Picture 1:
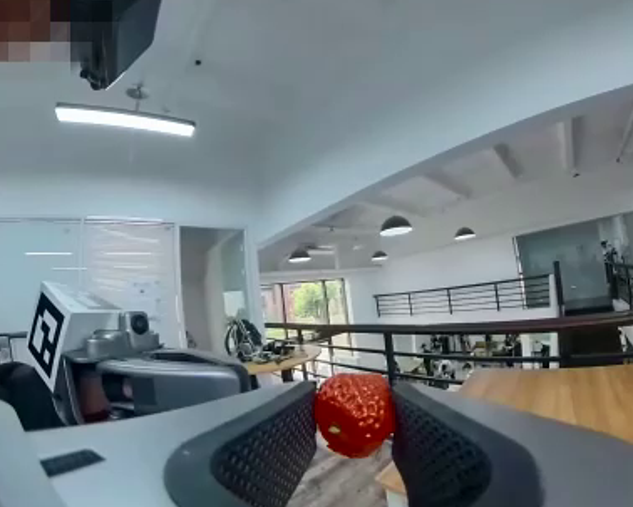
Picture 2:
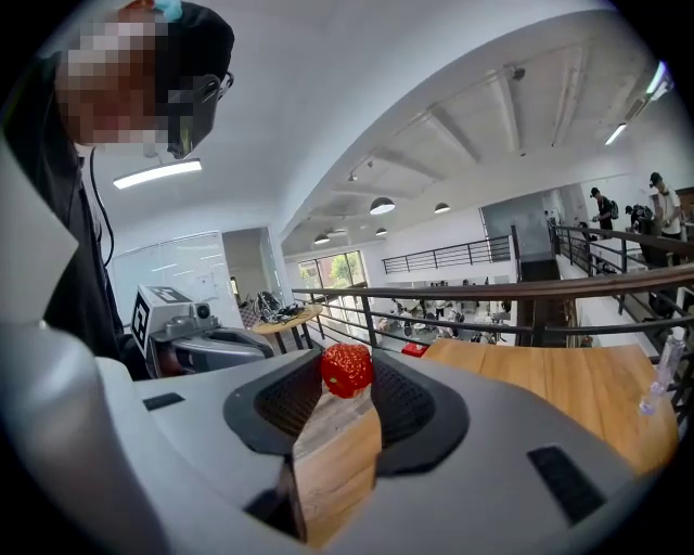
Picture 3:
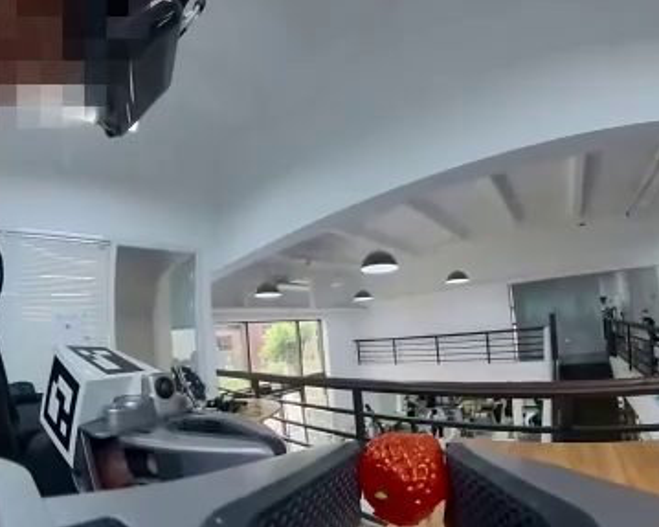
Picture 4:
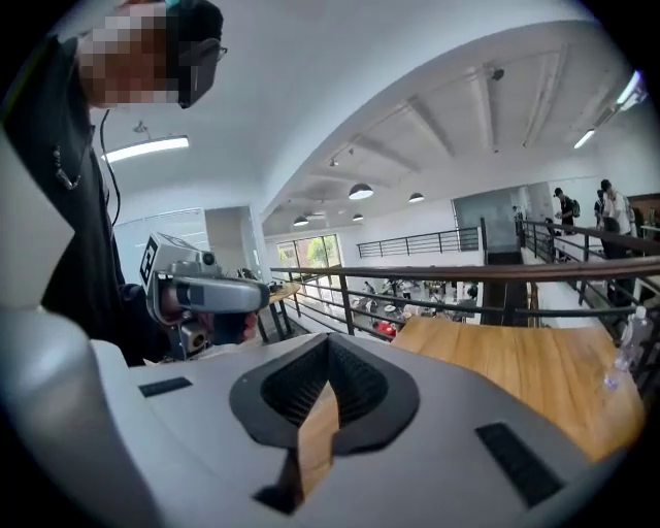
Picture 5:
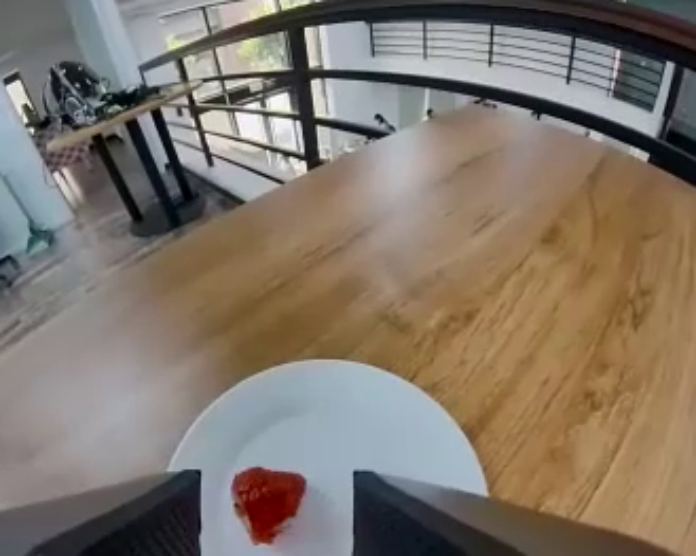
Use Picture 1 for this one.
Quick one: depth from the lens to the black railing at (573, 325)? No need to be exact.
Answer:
0.7m.
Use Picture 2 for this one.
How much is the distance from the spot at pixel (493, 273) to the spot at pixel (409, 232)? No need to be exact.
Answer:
3.1m.
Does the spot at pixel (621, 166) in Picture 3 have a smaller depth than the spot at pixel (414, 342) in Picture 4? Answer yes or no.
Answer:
No.
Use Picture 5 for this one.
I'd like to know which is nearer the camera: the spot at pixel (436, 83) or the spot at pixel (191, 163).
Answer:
The spot at pixel (436, 83).
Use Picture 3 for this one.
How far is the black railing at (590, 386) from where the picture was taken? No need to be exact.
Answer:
0.6m.
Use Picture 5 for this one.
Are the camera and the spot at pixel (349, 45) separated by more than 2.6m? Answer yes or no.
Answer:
Yes.
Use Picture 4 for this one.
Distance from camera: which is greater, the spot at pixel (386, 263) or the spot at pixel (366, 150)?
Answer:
The spot at pixel (386, 263).
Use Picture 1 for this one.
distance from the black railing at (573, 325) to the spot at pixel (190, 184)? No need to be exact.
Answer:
3.3m.
